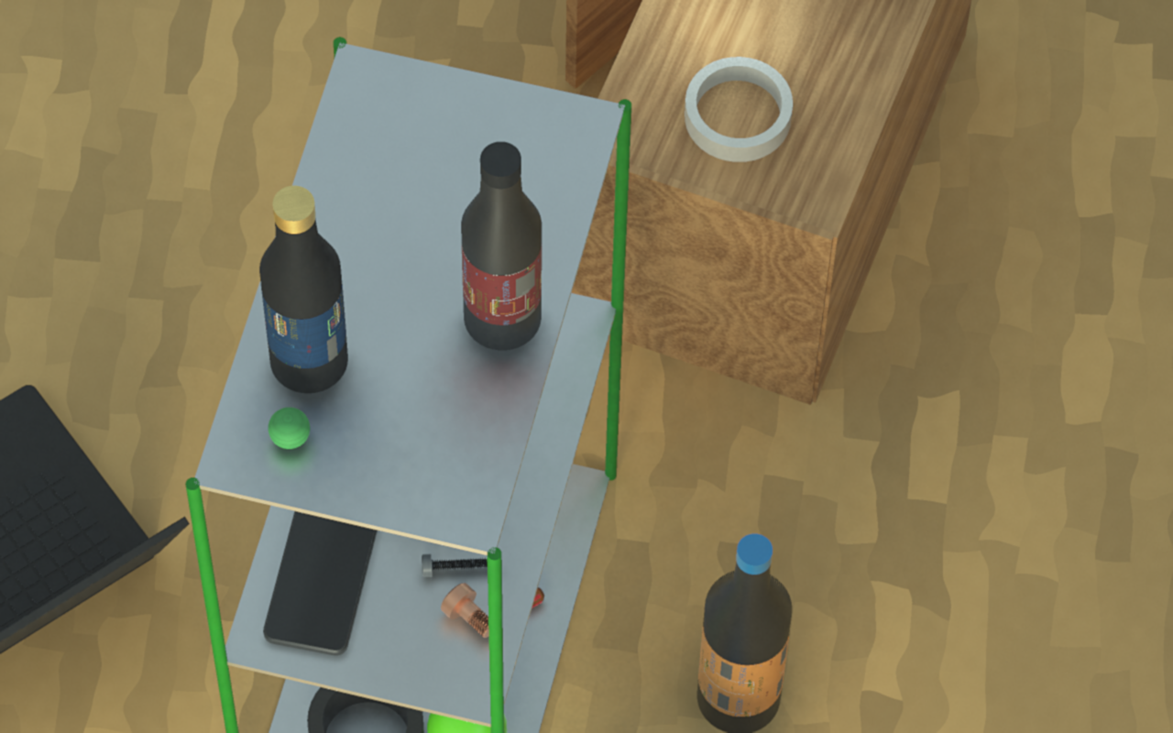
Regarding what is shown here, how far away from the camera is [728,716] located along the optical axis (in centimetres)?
363.8

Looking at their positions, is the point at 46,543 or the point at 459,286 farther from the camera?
the point at 46,543

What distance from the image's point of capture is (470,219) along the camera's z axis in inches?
117.82

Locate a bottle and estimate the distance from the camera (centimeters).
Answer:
[744,642], 350.1 centimeters

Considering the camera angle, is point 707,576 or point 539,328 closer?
point 539,328

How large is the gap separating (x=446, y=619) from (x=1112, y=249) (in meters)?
0.893

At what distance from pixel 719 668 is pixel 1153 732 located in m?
0.416

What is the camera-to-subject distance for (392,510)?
10.013 feet

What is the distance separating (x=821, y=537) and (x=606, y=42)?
555 mm

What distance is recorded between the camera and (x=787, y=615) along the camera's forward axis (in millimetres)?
3512

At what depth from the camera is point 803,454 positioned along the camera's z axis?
3805 mm

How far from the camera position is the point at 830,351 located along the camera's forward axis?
12.497ft

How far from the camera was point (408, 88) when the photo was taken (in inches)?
127.23

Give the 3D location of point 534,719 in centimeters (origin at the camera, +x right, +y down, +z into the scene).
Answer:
(-4.7, 31.8, 366.6)

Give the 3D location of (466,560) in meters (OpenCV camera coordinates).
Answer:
(-0.099, 0.160, 3.372)

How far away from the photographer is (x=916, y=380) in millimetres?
3844

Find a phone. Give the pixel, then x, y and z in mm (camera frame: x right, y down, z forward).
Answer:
(319, 585), at (-221, 181, 3366)

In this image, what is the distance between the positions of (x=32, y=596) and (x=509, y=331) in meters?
0.798

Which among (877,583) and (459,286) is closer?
(459,286)
